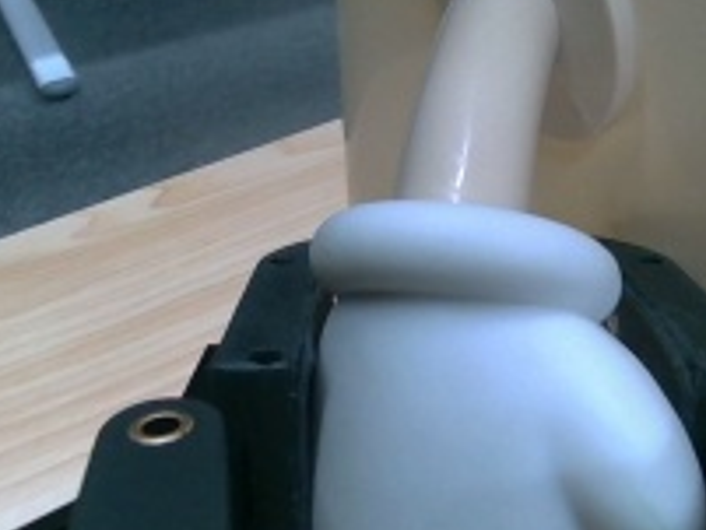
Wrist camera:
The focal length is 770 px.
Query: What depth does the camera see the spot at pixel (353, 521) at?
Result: Along the camera's viewing axis, the spot at pixel (353, 521) is 7.5 centimetres out.
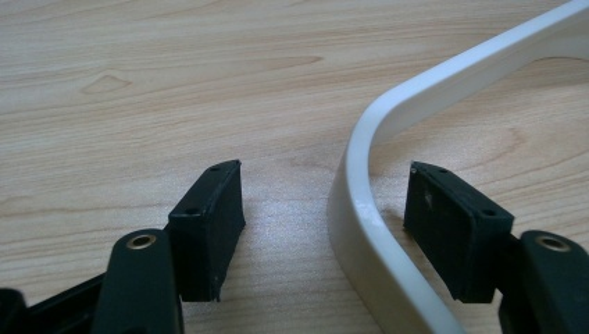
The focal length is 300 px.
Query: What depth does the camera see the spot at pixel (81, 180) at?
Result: Along the camera's viewing axis, the spot at pixel (81, 180) is 11.5 centimetres out.
